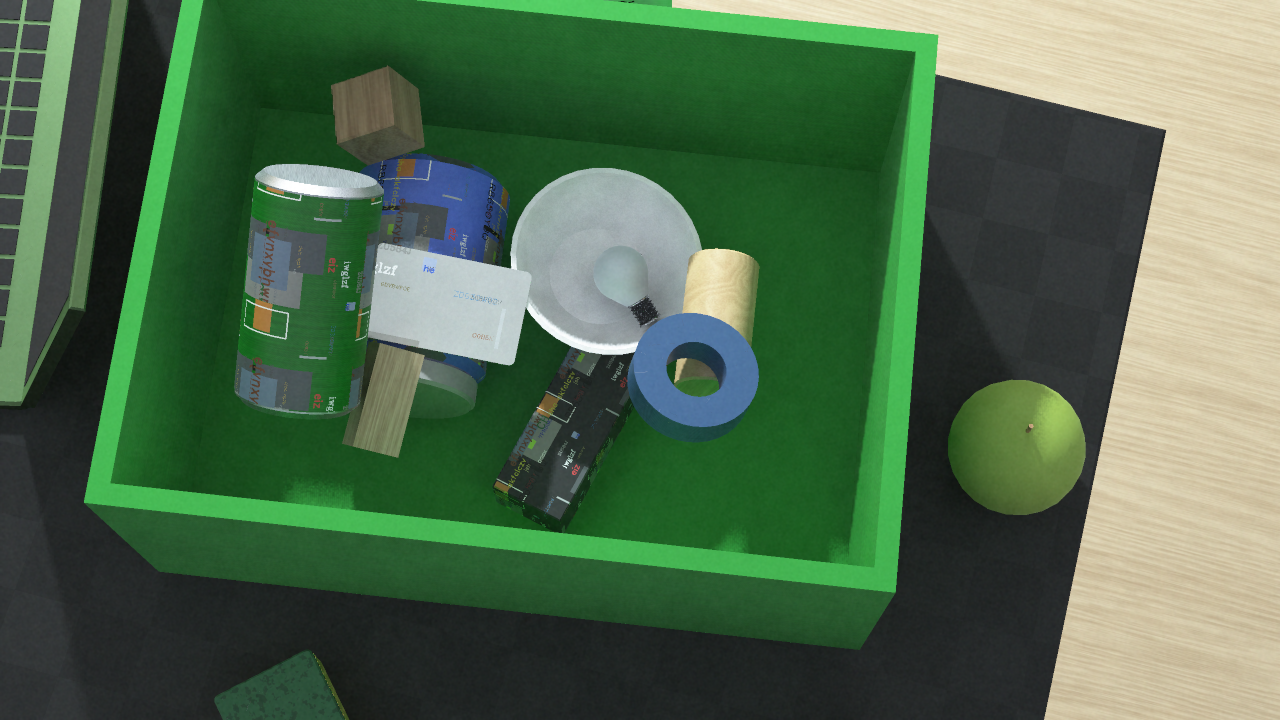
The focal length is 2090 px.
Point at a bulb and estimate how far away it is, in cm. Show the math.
Location: (625, 281)
Endpoints: (601, 254), (654, 307)
Apparent size = sqrt((654 - 601)^2 + (307 - 254)^2) = 75 px
True size ≈ 4.3 cm
Distance from the camera = focal length * true size / apparent size = 2090 * 4.3 / 75 = 119.8 cm
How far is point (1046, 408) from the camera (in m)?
1.15
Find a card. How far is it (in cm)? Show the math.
Location: (448, 304)
Endpoints: (437, 351), (455, 257)
Apparent size = sqrt((455 - 437)^2 + (351 - 257)^2) = 96 px
True size ≈ 5.4 cm
Distance from the camera = focal length * true size / apparent size = 2090 * 5.4 / 96 = 117.6 cm
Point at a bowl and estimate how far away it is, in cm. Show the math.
Location: (578, 239)
Endpoints: (575, 347), (628, 172)
Apparent size = sqrt((628 - 575)^2 + (347 - 172)^2) = 183 px
True size ≈ 10.5 cm
Distance from the camera = focal length * true size / apparent size = 2090 * 10.5 / 183 = 119.9 cm
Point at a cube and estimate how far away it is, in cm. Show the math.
Location: (377, 115)
Endpoints: (335, 129), (419, 101)
Apparent size = sqrt((419 - 335)^2 + (129 - 101)^2) = 89 px
True size ≈ 5.1 cm
Distance from the camera = focal length * true size / apparent size = 2090 * 5.1 / 89 = 119.8 cm
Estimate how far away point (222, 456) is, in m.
1.21
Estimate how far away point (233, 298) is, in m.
1.24
